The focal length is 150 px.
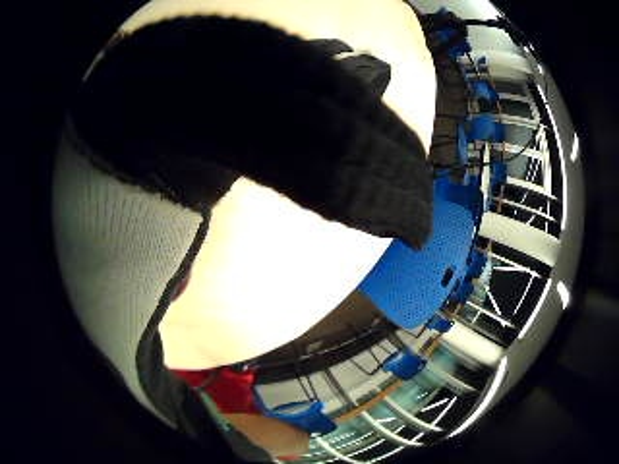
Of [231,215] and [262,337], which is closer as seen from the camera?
[231,215]

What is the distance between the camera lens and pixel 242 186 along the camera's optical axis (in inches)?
3.82

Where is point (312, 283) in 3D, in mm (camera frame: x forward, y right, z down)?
(155, -2, 67)

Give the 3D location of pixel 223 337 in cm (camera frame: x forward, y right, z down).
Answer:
(12.5, -10.8, 13.6)

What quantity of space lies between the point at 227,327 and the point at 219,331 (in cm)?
1.3

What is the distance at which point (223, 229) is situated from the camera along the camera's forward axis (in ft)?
0.331

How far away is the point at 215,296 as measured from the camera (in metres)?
0.110

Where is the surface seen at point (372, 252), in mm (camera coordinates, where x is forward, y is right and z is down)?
(189, 79, 40)

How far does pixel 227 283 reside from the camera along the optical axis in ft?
0.370

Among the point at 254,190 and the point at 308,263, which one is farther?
the point at 308,263

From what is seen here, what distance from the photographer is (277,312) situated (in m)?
0.147

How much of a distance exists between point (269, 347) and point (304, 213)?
7.72 inches

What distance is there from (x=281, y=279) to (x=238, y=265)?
4.3 cm

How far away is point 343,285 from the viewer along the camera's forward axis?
0.182 m

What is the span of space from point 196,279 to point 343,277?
0.527 ft

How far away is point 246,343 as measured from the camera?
14.2 centimetres

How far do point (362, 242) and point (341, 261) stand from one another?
0.117 feet

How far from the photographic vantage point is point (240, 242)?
0.109m

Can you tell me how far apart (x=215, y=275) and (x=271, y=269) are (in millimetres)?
51

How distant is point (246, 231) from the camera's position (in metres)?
0.107

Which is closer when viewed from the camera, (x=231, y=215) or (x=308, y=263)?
(x=231, y=215)
